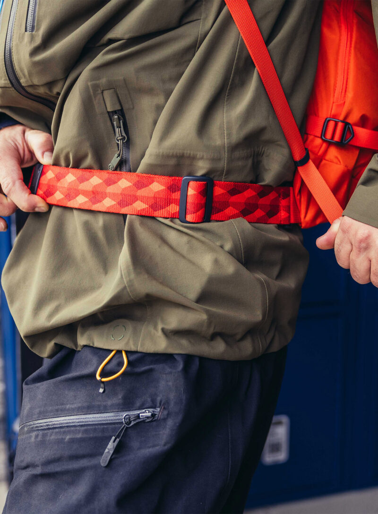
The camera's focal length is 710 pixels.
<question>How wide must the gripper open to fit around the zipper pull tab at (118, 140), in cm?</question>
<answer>About 1.3 cm.</answer>
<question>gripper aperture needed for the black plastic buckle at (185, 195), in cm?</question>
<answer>About 3.9 cm.</answer>
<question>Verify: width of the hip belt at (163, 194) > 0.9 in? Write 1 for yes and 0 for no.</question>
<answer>1</answer>
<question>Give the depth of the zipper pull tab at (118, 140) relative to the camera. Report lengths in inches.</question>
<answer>About 33.7 in.</answer>
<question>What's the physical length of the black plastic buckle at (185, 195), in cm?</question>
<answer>About 5.6 cm.</answer>
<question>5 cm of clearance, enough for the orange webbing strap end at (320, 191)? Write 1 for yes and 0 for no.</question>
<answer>1</answer>
